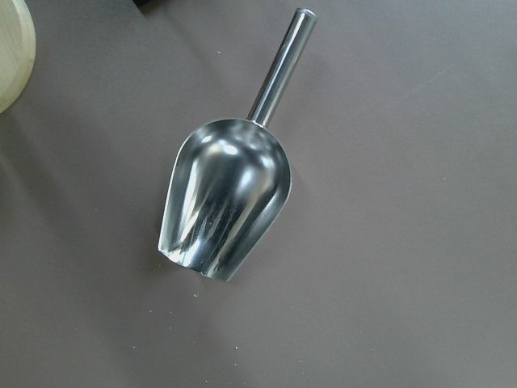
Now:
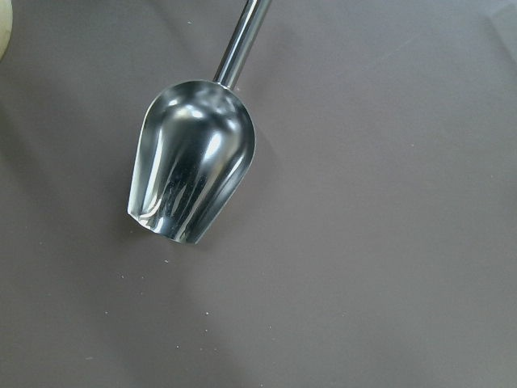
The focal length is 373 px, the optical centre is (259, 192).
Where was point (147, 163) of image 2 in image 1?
[178, 200]
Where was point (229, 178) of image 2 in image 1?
[262, 214]
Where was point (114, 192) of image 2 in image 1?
[142, 226]
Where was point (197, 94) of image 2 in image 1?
[230, 129]
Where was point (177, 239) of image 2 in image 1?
[208, 275]
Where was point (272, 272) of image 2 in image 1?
[302, 306]
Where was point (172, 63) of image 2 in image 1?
[201, 94]
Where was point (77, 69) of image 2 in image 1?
[103, 100]
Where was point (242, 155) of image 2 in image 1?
[276, 192]
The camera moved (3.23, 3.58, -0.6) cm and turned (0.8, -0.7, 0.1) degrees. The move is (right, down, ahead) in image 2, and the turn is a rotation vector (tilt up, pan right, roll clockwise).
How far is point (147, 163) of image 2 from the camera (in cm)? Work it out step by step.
Same point in image 1: (178, 200)
Lens distortion: small
With the camera's turn undone = (178, 200) rotated by (-0.8, 0.7, -0.1) degrees = (183, 205)
Parallax in y = 205 - 163 = 42 px
Pixels from centre = 205 - 192 = 13 px
Depth = (focal length * move down - pixels from centre * move ahead) / parallax = (373 * 3.58 - 13 * (-0.6)) / 42 = (1335.34 - (-7.8)) / 42 = 1343.14 / 42 = 32.0 cm
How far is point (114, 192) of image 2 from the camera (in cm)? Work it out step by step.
Same point in image 1: (142, 226)
Lens distortion: small
With the camera's turn undone = (142, 226) rotated by (-0.8, 0.7, -0.1) degrees = (147, 231)
Parallax in y = 231 - 192 = 39 px
Pixels from centre = 231 - 192 = 39 px
Depth = (focal length * move down - pixels from centre * move ahead) / parallax = (373 * 3.58 - 39 * (-0.6)) / 39 = (1335.34 - (-23.4)) / 39 = 1358.74 / 39 = 34.8 cm
